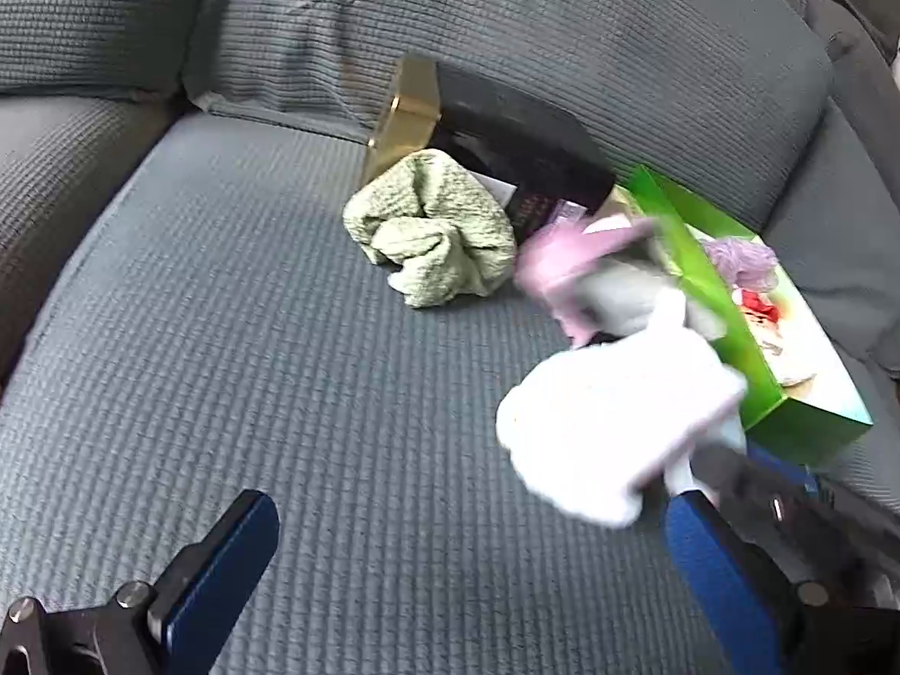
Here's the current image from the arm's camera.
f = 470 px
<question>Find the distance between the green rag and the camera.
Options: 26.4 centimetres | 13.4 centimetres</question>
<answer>26.4 centimetres</answer>
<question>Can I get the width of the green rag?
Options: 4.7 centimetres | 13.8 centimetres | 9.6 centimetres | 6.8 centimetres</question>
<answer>9.6 centimetres</answer>
